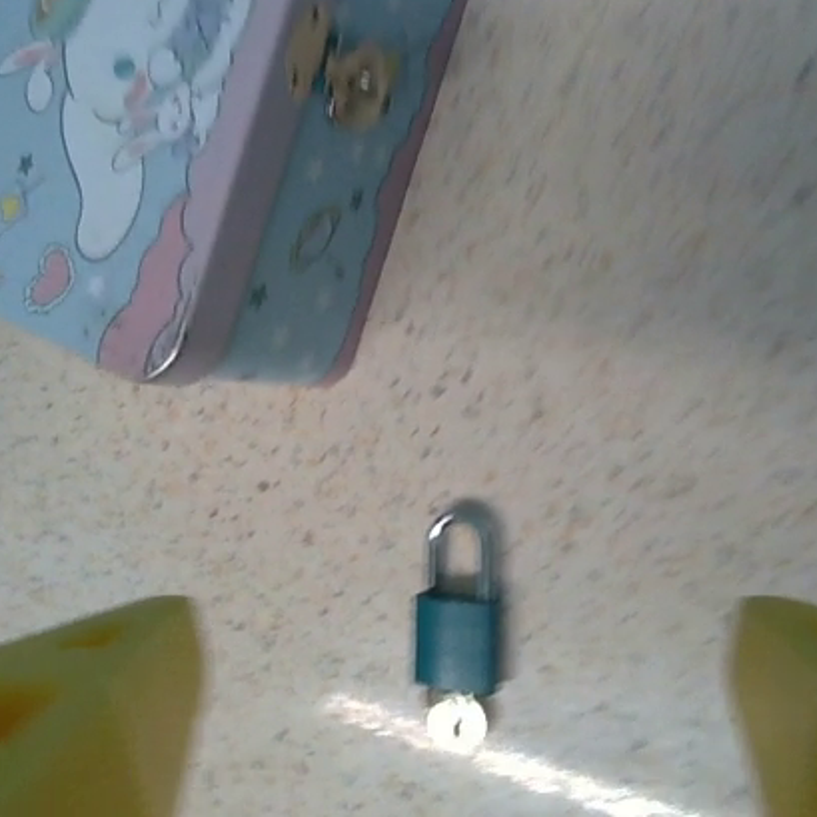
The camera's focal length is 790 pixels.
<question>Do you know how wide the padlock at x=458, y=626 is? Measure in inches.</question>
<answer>0.9 inches.</answer>
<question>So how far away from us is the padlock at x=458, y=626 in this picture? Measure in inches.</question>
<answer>8.2 inches.</answer>
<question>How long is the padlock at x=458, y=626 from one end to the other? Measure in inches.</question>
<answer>2.0 inches.</answer>
